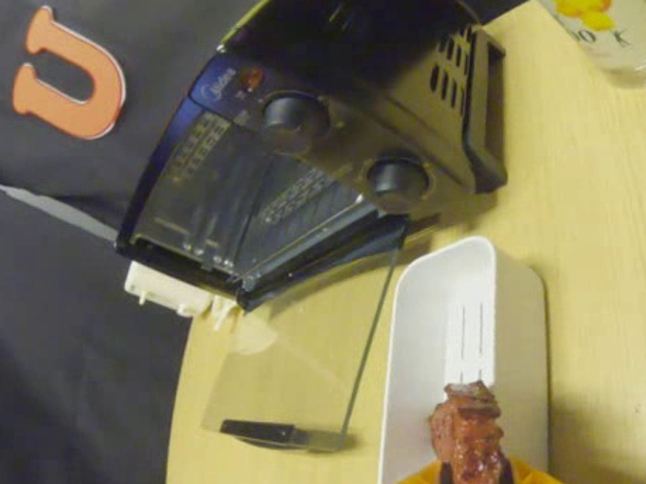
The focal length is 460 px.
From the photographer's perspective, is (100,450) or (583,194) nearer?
(583,194)

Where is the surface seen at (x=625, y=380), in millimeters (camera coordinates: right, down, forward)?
(120, 63, 143)

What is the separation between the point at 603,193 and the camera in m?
0.200

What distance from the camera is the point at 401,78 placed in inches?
9.21

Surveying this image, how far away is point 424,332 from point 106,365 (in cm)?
88.5

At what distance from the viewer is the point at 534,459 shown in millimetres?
147

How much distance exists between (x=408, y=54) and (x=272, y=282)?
279 mm

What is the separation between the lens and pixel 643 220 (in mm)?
171

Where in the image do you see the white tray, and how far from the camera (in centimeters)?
(465, 322), 22.3 centimeters

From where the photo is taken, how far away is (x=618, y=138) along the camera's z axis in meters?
0.206

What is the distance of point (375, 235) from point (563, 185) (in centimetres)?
13.3

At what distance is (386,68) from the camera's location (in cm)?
23.1

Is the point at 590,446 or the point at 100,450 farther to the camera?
the point at 100,450

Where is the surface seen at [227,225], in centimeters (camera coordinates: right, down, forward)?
(-10.7, -2.2, 49.5)

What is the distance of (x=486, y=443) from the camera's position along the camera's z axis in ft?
0.354

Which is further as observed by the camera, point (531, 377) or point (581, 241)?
point (581, 241)

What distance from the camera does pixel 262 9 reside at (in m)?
0.208

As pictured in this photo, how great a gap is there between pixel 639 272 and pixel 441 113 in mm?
147
